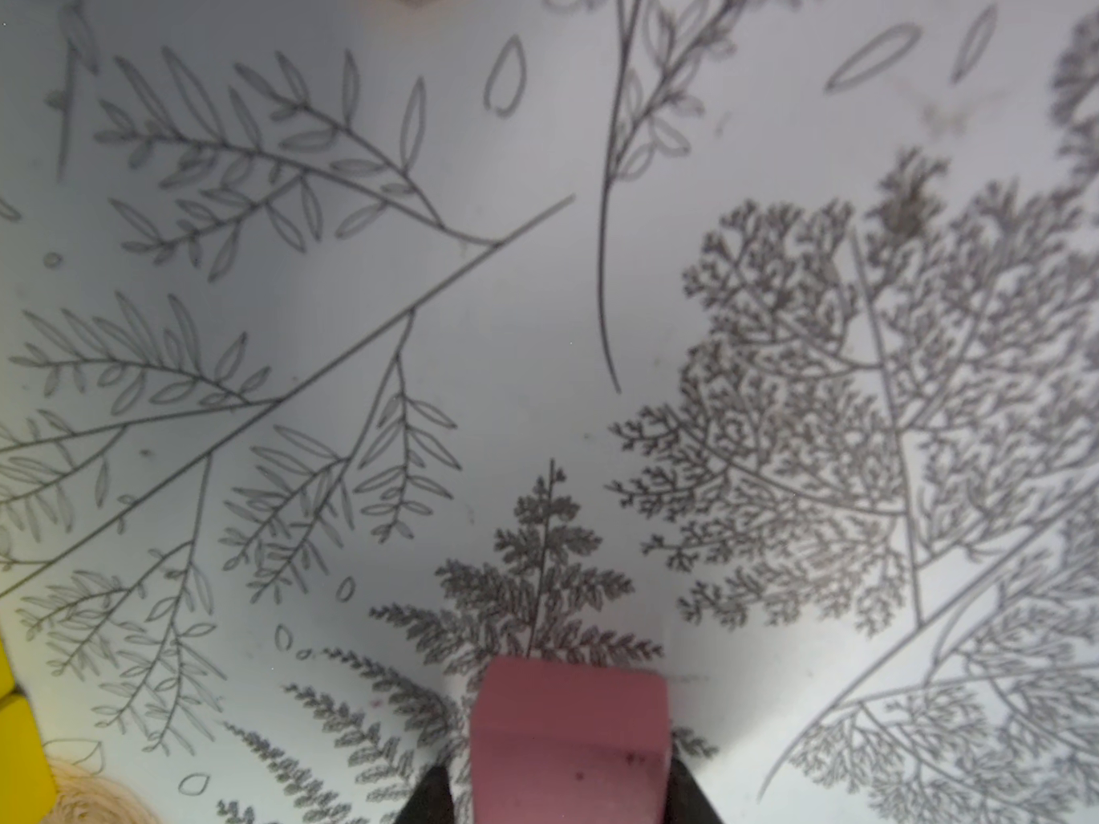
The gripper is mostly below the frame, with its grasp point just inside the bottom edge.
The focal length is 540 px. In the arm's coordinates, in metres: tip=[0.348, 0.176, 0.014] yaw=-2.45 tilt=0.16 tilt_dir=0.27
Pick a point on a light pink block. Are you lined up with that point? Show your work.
Light pink block: at (572, 729)
Where the gripper would land: (554, 793)
Offset right in the image ≈ 0.004 m
Offset up in the image ≈ 0.020 m
Image right, in the arm's axes = (cos(yaw), sin(yaw)) = (cos(-2.45), sin(-2.45)) = (-0.770, -0.638)
Image up, in the arm's axes = (-sin(yaw), cos(yaw)) = (0.638, -0.770)
Move = offset right × image right + offset up × image up = 0.004 × (-0.770, -0.638) + 0.020 × (0.638, -0.770) = (0.010, -0.018) m
Goal = tip + move = (0.348, 0.176) + (0.010, -0.018) = (0.358, 0.158) m
Distance to move = √(0.010² + (-0.018)²) = 0.021 m
Lined up (within 0.02 m)? 0.021 ≥ 0.02, so no
